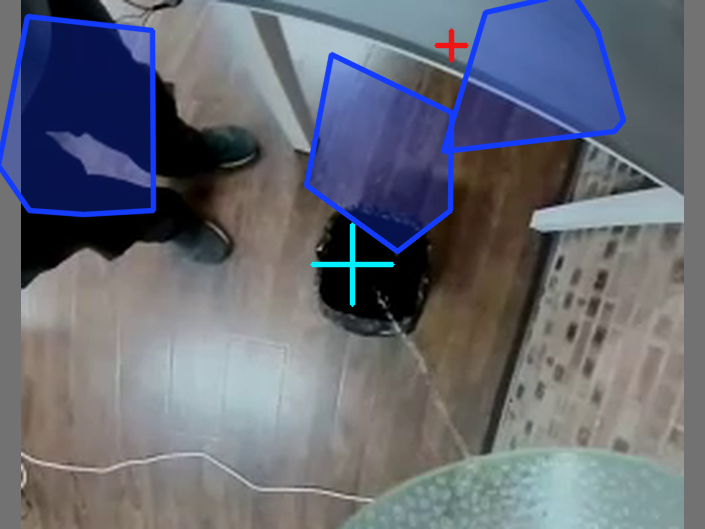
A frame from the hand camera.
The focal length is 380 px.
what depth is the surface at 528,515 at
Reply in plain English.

The surface at 528,515 sits about 7.4 cm away.

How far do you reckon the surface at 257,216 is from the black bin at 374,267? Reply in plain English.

I'd say 38.3 cm.

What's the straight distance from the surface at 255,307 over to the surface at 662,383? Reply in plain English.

Estimated: 108.6 cm.

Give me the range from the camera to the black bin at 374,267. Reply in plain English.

Roughly 107.8 cm.

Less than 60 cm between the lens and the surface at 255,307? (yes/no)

No.

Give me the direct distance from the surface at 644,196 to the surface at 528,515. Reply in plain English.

Roughly 76.8 cm in a straight line.

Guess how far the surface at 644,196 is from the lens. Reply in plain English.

61.2 cm or so.

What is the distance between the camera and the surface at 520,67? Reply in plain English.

The camera is 39.3 cm from the surface at 520,67.

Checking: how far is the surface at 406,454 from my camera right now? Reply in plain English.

115.8 cm, roughly.

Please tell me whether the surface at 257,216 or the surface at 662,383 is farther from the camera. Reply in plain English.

The surface at 257,216 is further away.

